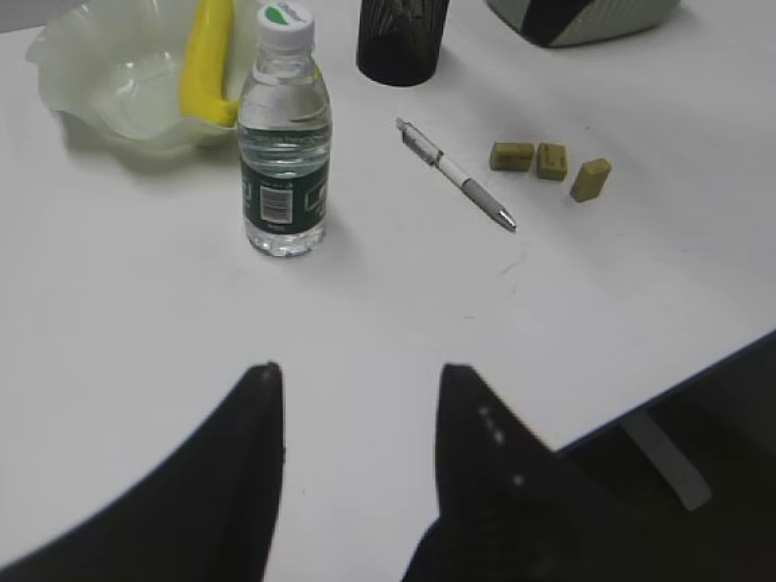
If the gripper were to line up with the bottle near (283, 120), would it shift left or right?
Left
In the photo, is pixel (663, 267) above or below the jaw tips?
Above
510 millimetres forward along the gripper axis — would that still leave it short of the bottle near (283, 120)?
No
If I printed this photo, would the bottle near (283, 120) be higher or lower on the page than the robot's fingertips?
Higher
